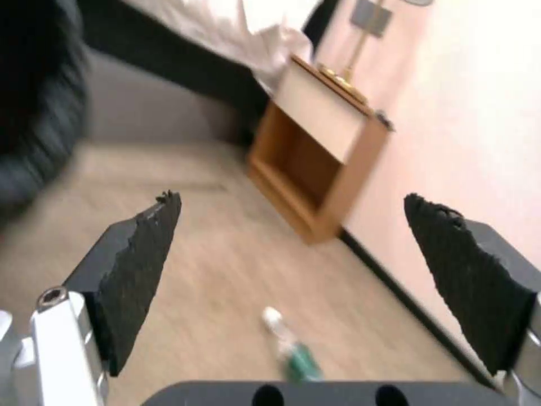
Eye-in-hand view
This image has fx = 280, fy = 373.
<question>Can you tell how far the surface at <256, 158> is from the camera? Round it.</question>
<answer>Its depth is about 48 in.</answer>
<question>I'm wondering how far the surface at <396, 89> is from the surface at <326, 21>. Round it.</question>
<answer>Straight line: 17 in.</answer>
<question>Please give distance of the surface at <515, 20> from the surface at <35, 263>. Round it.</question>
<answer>It comes to 58 in.</answer>
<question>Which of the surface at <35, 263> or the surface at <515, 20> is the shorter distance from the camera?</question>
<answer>The surface at <35, 263> is closer.</answer>
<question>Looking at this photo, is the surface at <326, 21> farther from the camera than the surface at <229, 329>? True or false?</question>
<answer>True.</answer>
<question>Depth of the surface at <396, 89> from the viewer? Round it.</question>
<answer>47 in from the camera.</answer>
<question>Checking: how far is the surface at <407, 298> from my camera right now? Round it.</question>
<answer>Maybe 46 in.</answer>
